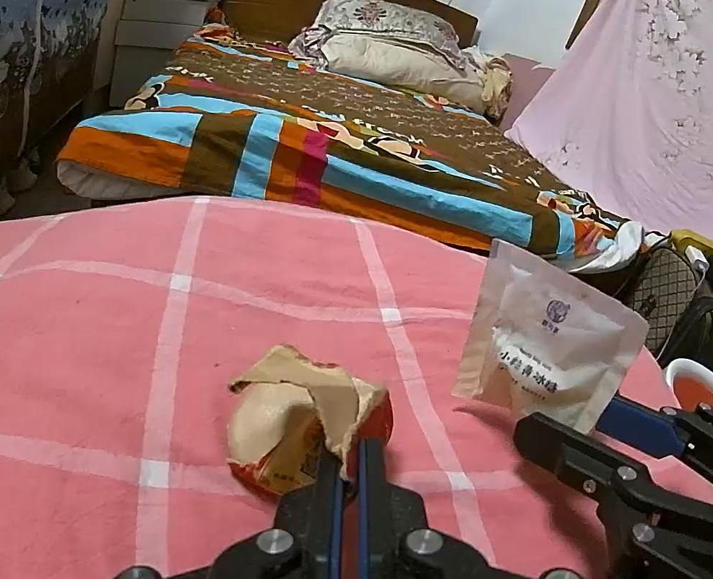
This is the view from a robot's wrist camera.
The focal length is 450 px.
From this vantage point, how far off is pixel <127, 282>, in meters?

Roughly 0.183 meters from the viewpoint.

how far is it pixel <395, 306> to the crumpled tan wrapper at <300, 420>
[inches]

Straight line: 5.0 inches.

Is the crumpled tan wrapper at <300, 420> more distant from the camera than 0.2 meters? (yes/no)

no

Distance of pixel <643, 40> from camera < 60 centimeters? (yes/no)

no

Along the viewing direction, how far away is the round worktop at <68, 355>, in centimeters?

14.0 centimeters or so.

